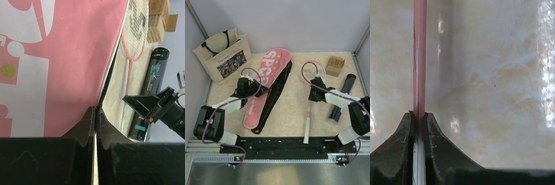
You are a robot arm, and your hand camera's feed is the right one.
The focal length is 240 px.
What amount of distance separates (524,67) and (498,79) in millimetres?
17

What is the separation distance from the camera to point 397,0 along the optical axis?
13.8cm

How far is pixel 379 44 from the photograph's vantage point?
149 millimetres

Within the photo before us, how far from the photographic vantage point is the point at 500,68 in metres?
0.15

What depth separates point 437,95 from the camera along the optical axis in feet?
0.52

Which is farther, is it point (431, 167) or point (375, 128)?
point (375, 128)

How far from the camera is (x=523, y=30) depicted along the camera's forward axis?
0.14 meters

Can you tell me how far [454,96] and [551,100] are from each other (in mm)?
59

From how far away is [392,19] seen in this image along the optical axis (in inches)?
5.62

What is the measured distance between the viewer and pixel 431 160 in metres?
0.08

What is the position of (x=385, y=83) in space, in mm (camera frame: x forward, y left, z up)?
(158, 53, 6)

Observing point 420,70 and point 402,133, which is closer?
point 402,133

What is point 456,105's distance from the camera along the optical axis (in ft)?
0.53

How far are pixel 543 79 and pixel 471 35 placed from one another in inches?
1.96

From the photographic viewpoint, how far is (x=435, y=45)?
147 millimetres

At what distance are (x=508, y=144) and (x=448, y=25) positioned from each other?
0.289 feet

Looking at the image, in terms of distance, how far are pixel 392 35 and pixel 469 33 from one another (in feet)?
0.16

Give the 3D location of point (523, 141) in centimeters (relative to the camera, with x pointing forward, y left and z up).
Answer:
(16.6, -3.9, -3.2)

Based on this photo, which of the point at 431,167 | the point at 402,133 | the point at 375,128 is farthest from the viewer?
the point at 375,128

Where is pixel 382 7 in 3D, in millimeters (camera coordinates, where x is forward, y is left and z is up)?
(140, 49, 52)

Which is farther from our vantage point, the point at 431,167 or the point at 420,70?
the point at 420,70

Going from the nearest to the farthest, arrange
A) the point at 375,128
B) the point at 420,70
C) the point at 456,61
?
the point at 420,70 → the point at 456,61 → the point at 375,128

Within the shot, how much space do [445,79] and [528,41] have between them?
5.4cm
